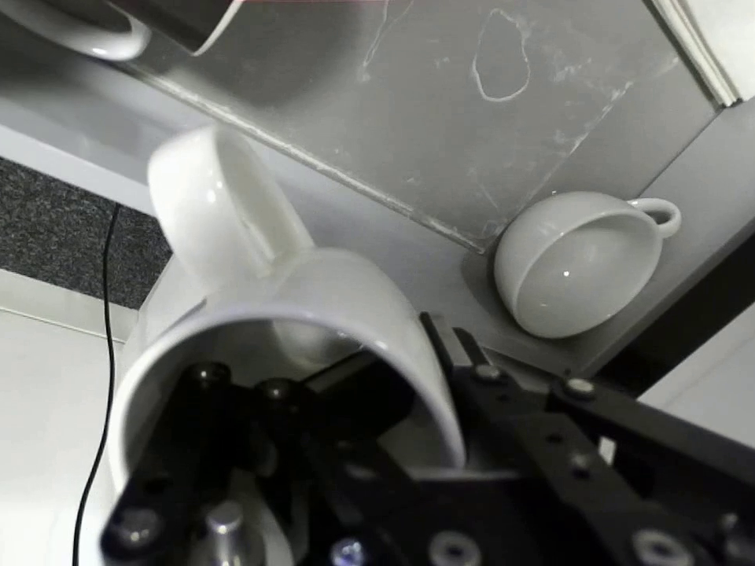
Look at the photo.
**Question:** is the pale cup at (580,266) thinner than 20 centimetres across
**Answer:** Yes

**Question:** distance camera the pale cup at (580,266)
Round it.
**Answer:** 37 centimetres

